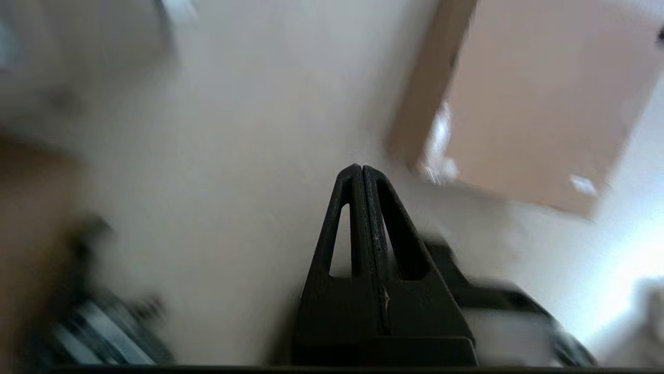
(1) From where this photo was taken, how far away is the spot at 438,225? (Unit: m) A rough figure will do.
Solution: 0.71 meters
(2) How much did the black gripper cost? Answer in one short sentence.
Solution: I can't tell its price from a photo.
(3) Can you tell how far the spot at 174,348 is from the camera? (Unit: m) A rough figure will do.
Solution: 0.72 meters
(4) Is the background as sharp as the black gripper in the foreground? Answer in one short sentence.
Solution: No, the background is blurry while the gripper is fairly sharp.
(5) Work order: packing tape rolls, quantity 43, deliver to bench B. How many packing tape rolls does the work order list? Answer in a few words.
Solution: 43 rolls
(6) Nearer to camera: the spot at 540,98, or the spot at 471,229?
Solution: The spot at 540,98
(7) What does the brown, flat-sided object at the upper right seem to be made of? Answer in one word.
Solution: Cardboard
